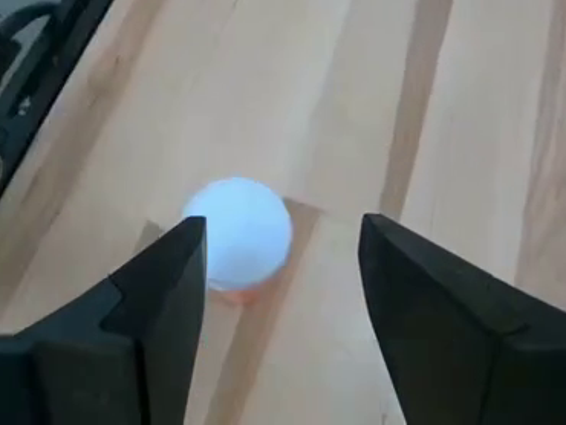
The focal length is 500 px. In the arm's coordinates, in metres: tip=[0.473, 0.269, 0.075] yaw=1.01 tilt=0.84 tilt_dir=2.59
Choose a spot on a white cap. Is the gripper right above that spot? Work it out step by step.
White cap: at (240, 208)
Going straight down, the gripper lands at: (285, 249)
Gap right in the image ≈ -0.011 m
Gap up in the image ≈ 0.010 m
Image right, in the arm's axes = (cos(yaw), sin(yaw)) = (cos(1.01), sin(1.01)) = (0.532, 0.847)
Image up, in the arm's axes = (-sin(yaw), cos(yaw)) = (-0.847, 0.532)
Move = gap right × image right + gap up × image up = -0.011 × (0.532, 0.847) + 0.010 × (-0.847, 0.532) = (-0.014, -0.004) m
Goal = tip + move = (0.473, 0.269) + (-0.014, -0.004) = (0.459, 0.265) m
Length of the move = √((-0.014)² + (-0.004)²) = 0.015 m
Lined up (within 0.02 m)? 0.015 < 0.02, so yes
